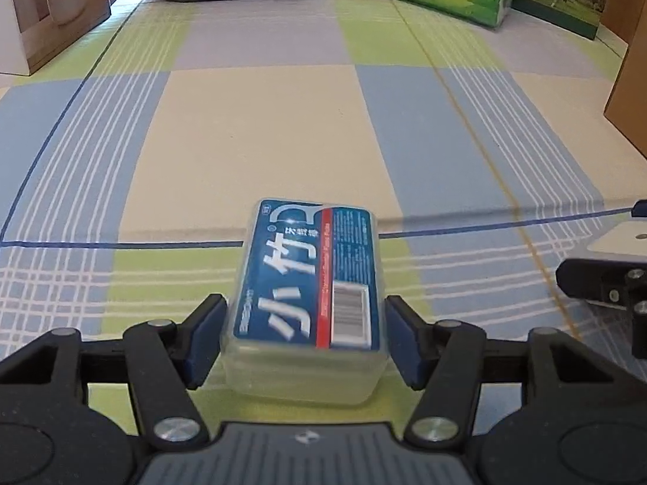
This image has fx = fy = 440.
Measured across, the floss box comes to 4.7 centimeters.
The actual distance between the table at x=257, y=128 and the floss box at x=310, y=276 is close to 14.9 centimeters.
